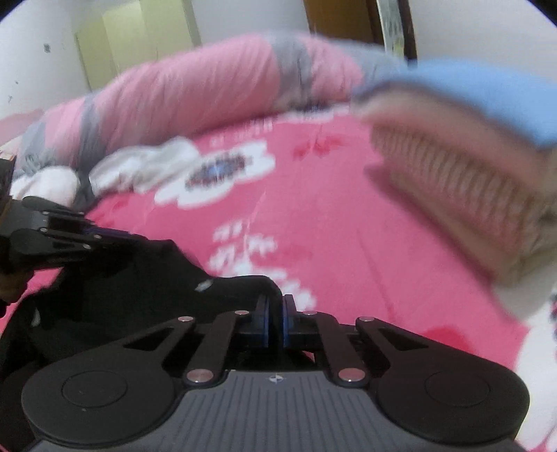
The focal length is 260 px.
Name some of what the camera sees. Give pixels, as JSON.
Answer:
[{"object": "garment", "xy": [139, 278]}]

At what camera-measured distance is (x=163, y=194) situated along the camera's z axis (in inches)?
18.60

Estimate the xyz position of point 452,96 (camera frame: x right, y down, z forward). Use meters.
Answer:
(0.121, -0.099, 0.128)

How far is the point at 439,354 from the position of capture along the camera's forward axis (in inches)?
2.37

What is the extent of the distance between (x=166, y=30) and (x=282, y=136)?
195.8 cm

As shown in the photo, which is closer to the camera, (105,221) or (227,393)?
(227,393)

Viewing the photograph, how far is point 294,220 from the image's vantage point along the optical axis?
0.997ft

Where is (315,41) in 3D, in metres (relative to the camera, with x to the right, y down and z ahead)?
(0.131, -0.671, 0.691)

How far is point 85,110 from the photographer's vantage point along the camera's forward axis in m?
0.566

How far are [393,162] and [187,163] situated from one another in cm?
42.7

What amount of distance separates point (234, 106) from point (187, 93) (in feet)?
0.467

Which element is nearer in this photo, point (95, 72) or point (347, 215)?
point (347, 215)

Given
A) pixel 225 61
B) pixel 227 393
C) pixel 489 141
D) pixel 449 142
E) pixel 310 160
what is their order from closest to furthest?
pixel 227 393, pixel 489 141, pixel 449 142, pixel 310 160, pixel 225 61

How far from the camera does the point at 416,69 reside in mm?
164

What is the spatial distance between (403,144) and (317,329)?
0.237m

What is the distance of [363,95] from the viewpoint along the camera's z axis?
0.894 feet

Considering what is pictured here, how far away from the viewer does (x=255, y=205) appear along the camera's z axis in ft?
1.159

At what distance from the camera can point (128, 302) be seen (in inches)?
7.68
